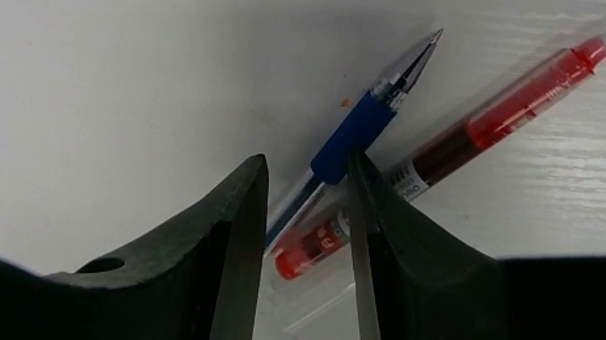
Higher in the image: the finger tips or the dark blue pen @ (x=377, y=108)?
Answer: The dark blue pen @ (x=377, y=108) is higher in the image.
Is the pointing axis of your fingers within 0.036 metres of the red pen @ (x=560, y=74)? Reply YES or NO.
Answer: NO
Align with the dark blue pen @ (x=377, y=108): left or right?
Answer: Right, I think.
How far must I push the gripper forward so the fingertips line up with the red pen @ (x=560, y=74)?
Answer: 0.7 centimetres in the pointing direction.
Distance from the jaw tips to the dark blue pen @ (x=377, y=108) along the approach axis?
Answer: Roughly 0.8 centimetres ahead of the tips.
